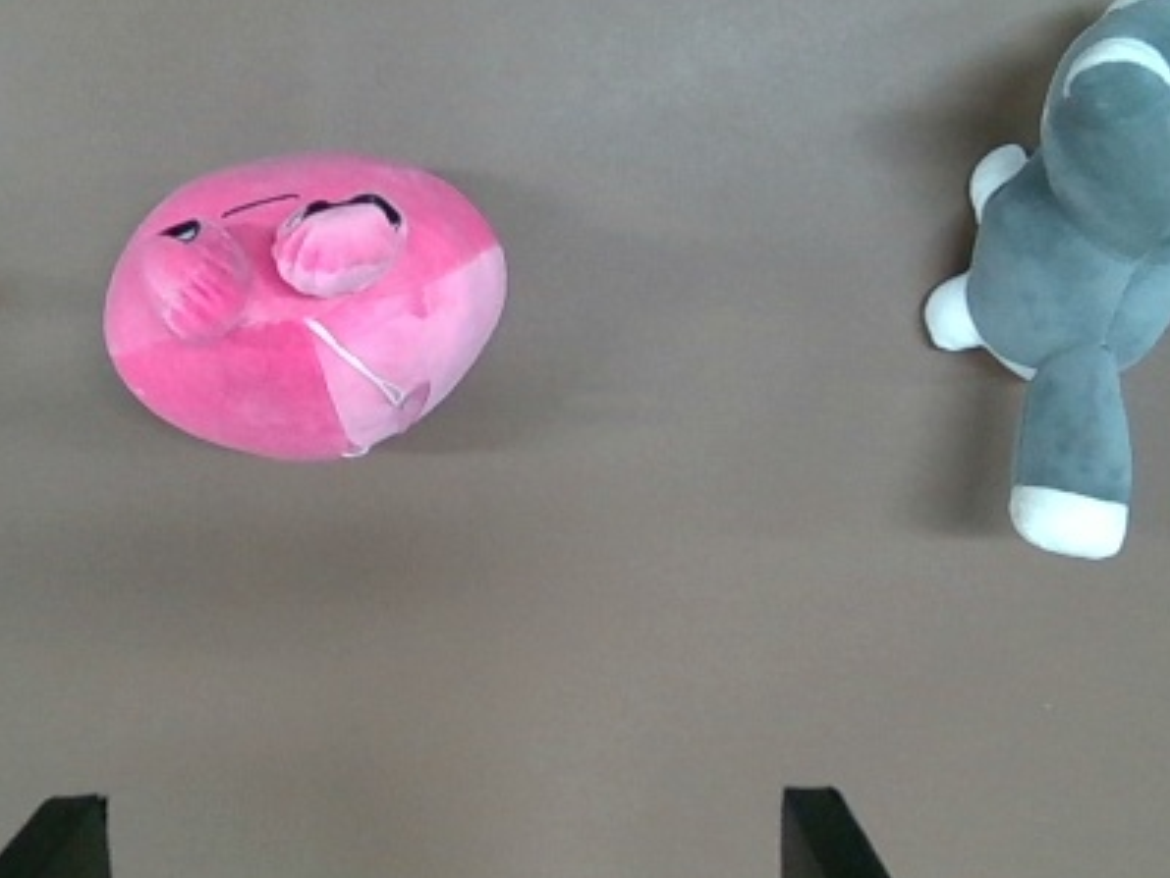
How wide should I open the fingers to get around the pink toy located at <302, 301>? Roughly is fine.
Something like 0.18 metres.
